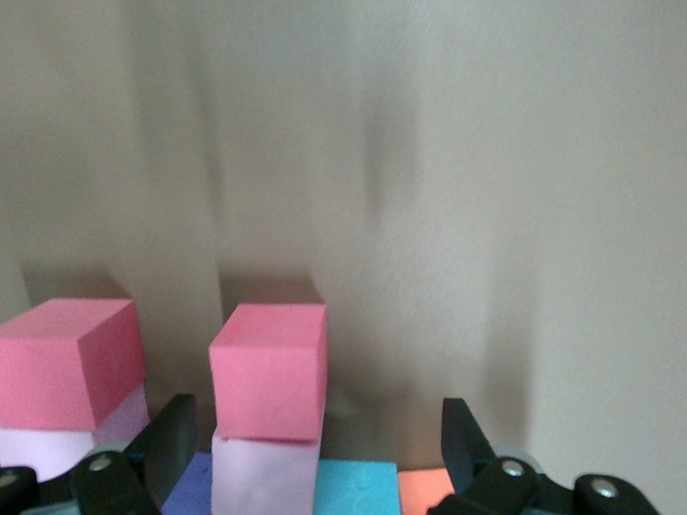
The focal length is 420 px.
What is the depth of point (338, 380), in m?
0.294
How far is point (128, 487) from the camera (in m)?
0.096
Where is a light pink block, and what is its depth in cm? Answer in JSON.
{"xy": [261, 477], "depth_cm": 24.3}
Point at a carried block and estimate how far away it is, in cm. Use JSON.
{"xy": [351, 487], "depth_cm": 28.6}
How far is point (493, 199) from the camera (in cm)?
25.5
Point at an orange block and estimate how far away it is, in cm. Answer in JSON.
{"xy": [423, 488], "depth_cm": 30.3}
